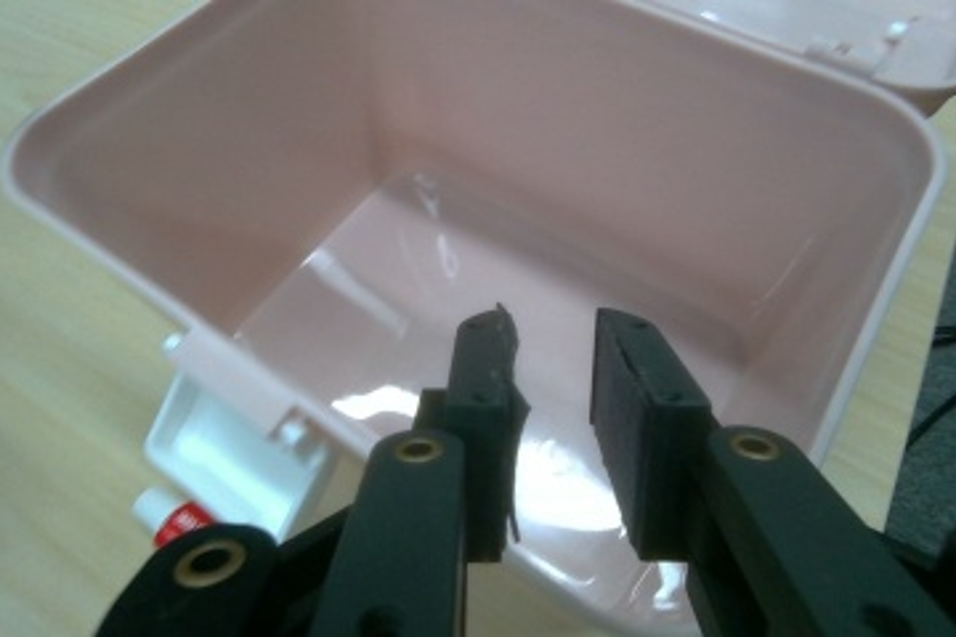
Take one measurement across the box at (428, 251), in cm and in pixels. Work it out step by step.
Physical size ≈ 22.3 cm
Edge pixels: (18, 135), (856, 372)
Apparent size = √((856 - 18)² + (372 - 135)²) = 871 px
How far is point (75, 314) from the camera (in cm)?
28.2
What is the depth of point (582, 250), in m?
0.288
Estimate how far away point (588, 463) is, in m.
0.238
